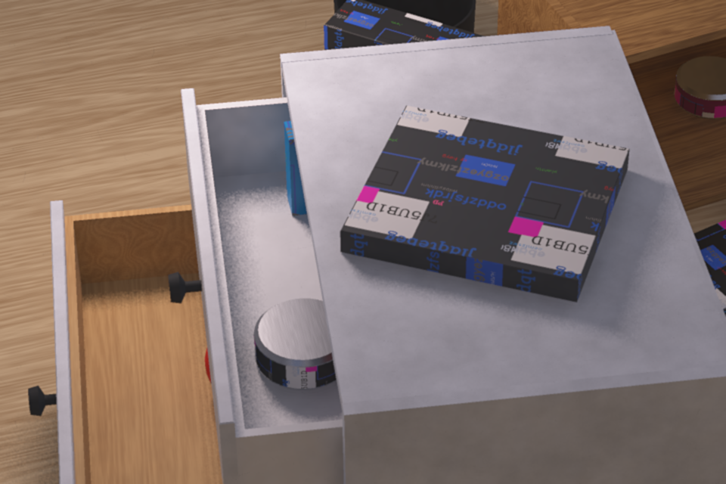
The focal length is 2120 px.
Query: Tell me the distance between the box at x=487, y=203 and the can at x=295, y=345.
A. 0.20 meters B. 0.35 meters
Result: A
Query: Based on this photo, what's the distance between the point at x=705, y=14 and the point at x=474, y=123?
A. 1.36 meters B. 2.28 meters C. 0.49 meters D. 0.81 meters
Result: C
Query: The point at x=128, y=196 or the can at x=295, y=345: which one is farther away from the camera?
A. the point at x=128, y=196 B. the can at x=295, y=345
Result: A
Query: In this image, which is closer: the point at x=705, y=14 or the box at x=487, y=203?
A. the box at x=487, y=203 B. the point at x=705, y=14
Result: A
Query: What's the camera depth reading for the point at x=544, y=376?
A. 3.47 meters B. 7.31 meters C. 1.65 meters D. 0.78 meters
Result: C
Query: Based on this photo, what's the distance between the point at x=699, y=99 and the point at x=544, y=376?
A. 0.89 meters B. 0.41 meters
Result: A
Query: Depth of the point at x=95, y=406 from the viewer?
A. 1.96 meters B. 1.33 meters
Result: A
